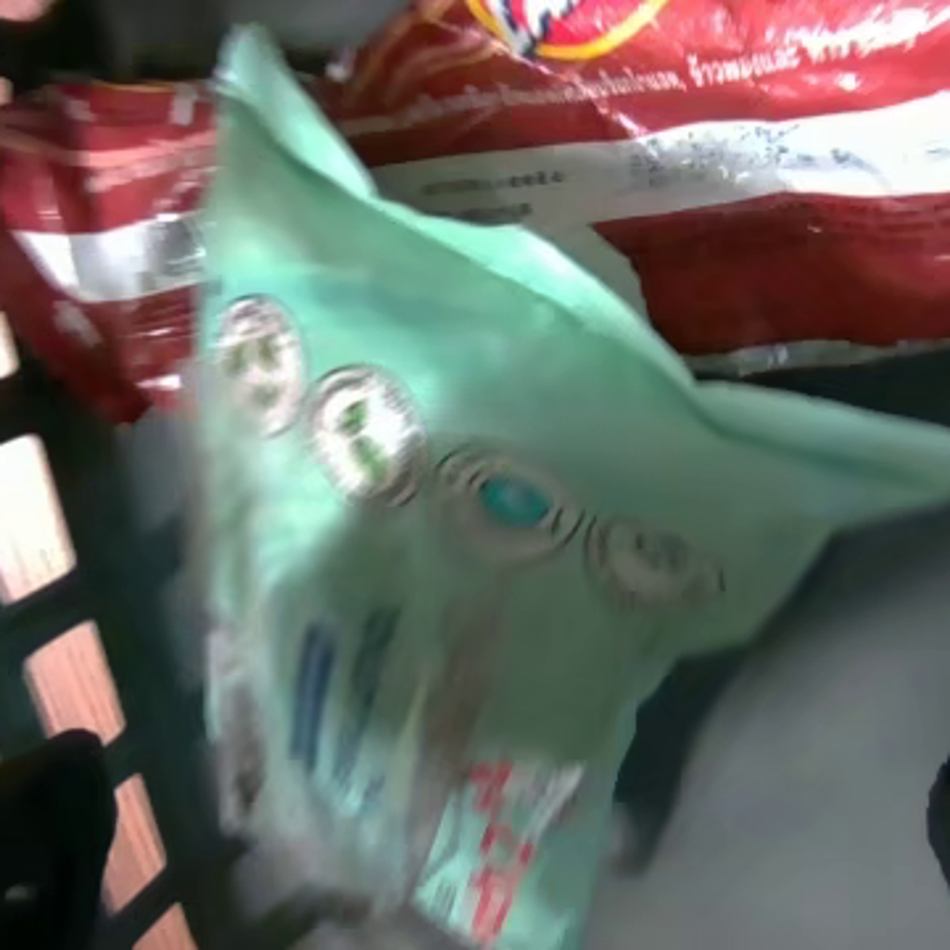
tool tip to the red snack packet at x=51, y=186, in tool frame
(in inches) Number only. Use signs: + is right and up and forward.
[-2.4, +2.3, +1.8]
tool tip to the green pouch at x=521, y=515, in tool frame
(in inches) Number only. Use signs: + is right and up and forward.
[+0.0, +1.3, +0.1]
